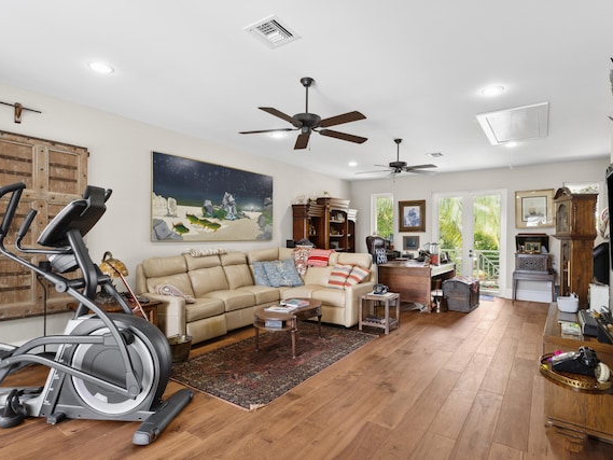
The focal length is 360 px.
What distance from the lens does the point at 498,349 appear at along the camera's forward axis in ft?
12.2

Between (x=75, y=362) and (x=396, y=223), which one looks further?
(x=396, y=223)

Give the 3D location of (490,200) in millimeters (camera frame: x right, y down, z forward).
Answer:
(3714, -585, 7025)

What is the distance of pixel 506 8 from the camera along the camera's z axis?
2.06 meters

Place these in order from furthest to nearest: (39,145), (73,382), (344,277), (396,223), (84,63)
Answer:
(396,223) > (344,277) > (39,145) > (84,63) > (73,382)

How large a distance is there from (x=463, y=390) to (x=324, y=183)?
18.5ft

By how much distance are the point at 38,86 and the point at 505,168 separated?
7257mm

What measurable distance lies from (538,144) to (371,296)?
3351 millimetres

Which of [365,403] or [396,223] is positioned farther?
[396,223]

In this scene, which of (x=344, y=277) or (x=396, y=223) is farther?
(x=396, y=223)

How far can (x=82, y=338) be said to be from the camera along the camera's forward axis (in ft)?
7.72

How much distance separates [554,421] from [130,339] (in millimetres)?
2687

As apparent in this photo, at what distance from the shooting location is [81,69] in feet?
10.0

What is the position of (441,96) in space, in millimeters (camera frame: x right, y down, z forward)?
(1313, -1299, 3414)

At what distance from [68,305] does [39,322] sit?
30 centimetres

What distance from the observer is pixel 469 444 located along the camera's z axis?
2057mm

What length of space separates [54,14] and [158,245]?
2849 mm

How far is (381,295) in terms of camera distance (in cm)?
453

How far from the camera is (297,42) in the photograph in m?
2.51

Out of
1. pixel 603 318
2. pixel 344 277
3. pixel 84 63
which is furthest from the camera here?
pixel 344 277

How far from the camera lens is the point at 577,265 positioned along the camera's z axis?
3.22 meters

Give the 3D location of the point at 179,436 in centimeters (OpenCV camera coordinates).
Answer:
(-77, 126, 220)

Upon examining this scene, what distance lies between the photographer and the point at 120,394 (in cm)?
239
